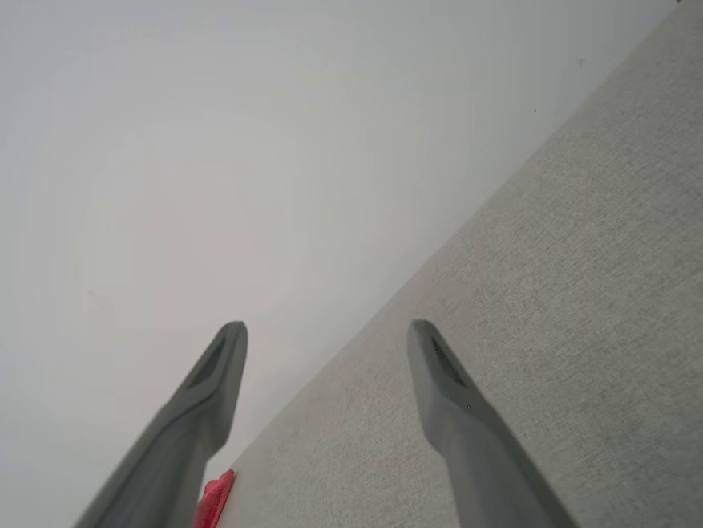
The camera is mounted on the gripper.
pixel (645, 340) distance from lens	18.5 centimetres
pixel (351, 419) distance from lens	37.5 centimetres
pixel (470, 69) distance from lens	43.3 centimetres
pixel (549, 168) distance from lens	30.5 centimetres
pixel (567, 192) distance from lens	27.5 centimetres
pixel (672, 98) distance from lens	24.1 centimetres
